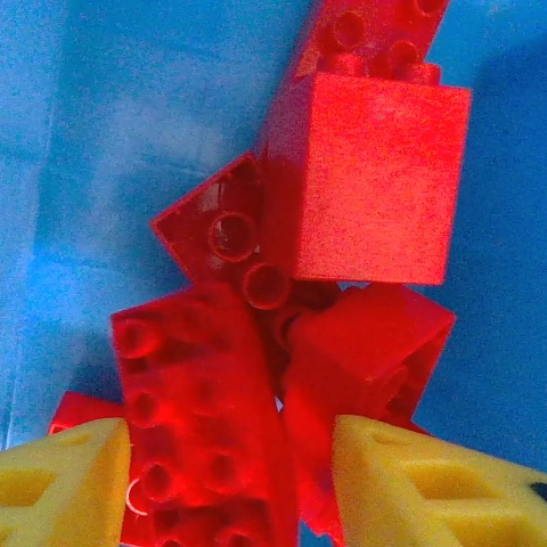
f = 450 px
For the bright blue plastic tray at <25, 131> to get to the red square plastic brick at <365, 150>, it must be dragged across the image to the right.
Gripper direction (vertical, image) to get away from the red square plastic brick at <365, 150>: down.
toward the red square plastic brick at <365, 150>, the camera-relative depth direction for the bright blue plastic tray at <25, 131>: closer
